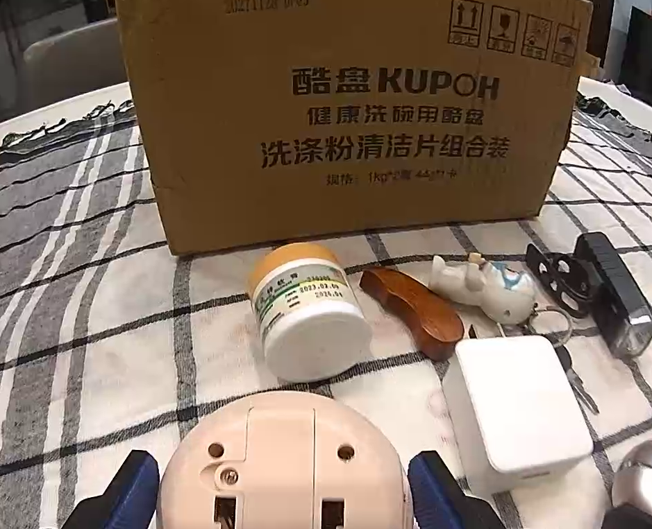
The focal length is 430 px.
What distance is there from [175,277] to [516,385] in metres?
0.164

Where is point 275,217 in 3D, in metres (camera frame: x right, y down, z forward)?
(-0.025, -0.024, 0.212)

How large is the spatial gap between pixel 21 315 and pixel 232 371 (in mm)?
130

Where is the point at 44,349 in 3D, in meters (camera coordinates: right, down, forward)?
(-0.133, 0.036, 0.169)

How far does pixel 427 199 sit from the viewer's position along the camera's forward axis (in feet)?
0.744

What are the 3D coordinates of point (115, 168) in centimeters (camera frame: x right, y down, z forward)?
(-16.6, -8.5, 31.2)

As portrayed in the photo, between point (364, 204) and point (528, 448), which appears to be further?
point (364, 204)

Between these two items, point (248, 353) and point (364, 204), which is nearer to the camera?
point (248, 353)

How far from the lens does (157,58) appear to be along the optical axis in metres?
0.145

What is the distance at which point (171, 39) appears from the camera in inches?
5.57

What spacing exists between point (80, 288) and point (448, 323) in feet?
0.604

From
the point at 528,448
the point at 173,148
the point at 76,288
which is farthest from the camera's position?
the point at 76,288

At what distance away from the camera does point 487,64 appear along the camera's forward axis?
7.00 inches

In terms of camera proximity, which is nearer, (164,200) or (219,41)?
(219,41)

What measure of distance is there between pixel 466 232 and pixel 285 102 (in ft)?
0.429

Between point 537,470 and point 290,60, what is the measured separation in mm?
176

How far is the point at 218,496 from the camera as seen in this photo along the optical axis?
0.090 meters

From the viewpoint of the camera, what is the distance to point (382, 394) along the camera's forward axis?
15.8cm

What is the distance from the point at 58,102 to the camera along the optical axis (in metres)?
0.549

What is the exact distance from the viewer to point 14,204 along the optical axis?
28.4 cm

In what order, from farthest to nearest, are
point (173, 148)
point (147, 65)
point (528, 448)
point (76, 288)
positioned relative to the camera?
1. point (76, 288)
2. point (173, 148)
3. point (147, 65)
4. point (528, 448)

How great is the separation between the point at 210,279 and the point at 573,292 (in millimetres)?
183

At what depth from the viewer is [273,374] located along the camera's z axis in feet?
0.494
